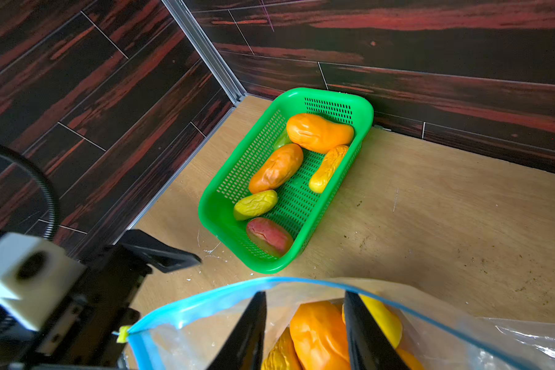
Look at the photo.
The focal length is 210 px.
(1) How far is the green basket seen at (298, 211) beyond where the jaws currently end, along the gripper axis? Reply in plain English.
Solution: Only counting the approach direction, the green basket is forward of the fingertip plane by 318 mm.
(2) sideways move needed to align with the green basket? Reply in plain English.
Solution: In the left-right direction, the green basket is displaced from the claw by 4 mm to the left.
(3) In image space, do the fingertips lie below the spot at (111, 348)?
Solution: No.
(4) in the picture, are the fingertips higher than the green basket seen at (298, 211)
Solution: No.
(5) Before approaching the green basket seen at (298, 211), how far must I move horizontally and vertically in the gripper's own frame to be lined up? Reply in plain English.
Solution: Aligning the claw with the green basket seen at (298, 211) in the gripper's frame takes 4 mm to the left and 165 mm down.
